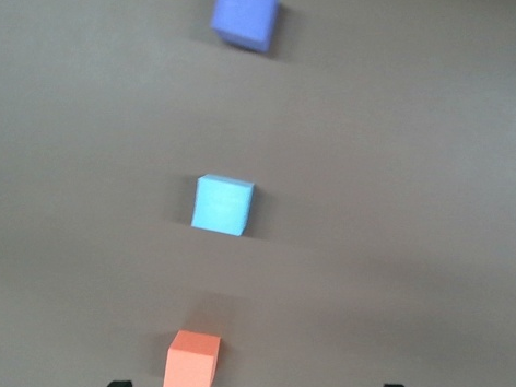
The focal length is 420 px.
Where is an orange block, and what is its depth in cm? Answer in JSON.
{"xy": [190, 363], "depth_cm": 55.6}
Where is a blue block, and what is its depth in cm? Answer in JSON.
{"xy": [223, 204], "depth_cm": 50.5}
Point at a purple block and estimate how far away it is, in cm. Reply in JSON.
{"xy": [245, 10], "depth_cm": 45.5}
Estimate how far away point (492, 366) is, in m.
0.624
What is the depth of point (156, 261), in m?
0.583
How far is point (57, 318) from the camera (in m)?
0.600
